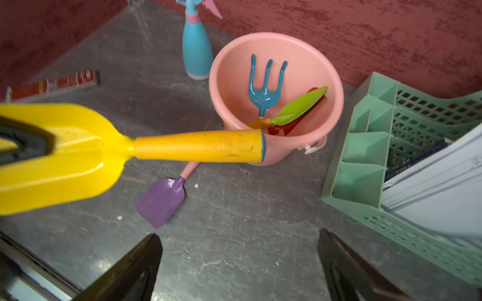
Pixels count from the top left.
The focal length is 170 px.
the purple blade, width
A rough figure will do. Don't use digits. -> seventy millimetres
So how far away from us is the blue spray bottle in this picture? A rough figure will do. Don't use digits. -> four hundred thirty-seven millimetres
